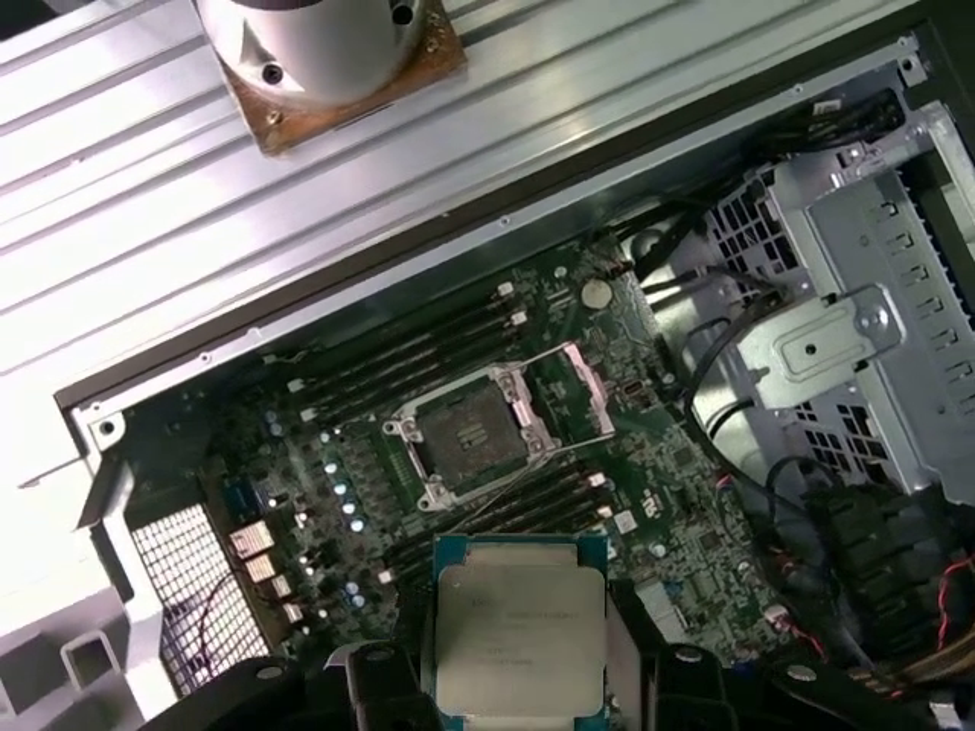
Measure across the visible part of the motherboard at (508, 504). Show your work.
Actual size ≈ 29.6 cm
Endpoints: (256, 597), (689, 439)
Apparent size = √((689 − 256)² + (597 − 439)²) = 461 px
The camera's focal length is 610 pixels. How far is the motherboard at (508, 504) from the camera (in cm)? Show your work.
Distance = focal length × actual size / apparent size = 610 × 29.6 / 461 = 39.2 cm
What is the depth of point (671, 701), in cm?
9.6
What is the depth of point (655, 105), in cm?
42.7
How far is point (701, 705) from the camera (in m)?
0.094
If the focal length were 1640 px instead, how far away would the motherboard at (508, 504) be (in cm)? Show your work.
Distance = focal length × actual size / apparent size = 1640 × 29.6 / 461 = 105.3 cm
